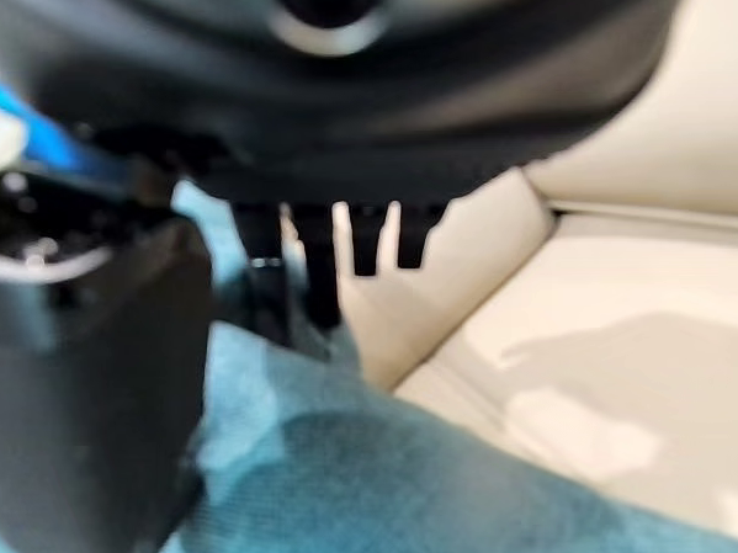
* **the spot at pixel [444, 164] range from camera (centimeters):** 6.5
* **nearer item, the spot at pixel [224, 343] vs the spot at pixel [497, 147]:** spot at pixel [497, 147]
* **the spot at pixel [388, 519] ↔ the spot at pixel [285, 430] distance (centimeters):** 3.1
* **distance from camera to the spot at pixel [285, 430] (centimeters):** 9.0
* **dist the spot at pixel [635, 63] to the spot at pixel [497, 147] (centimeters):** 2.2
